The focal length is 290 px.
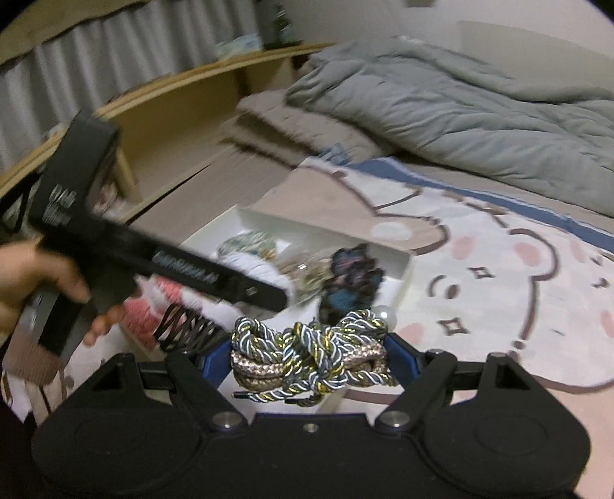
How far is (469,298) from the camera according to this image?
0.308 m

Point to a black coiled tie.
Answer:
[184, 330]

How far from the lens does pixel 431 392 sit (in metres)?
0.065

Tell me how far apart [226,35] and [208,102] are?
0.345 meters

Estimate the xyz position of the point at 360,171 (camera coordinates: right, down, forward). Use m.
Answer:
(0.095, -0.190, 0.545)

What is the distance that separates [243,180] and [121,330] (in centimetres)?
47.2

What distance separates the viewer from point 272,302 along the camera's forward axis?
0.187 metres

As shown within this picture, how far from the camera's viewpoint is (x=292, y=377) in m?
0.117

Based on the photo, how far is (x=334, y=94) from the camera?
0.596m

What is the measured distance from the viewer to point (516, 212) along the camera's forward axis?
0.396 metres

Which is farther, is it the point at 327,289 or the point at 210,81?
the point at 210,81

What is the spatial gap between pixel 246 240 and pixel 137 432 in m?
0.383

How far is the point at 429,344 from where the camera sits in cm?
27.8

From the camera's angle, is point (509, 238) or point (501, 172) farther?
point (501, 172)

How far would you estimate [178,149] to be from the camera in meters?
0.898

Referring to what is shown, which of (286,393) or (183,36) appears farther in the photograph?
(183,36)

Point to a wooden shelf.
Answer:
(191,84)

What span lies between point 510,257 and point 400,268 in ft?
0.558

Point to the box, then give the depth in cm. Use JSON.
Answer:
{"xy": [317, 232], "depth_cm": 40.0}

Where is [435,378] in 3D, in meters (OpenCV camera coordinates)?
(0.035, 0.032, 0.073)
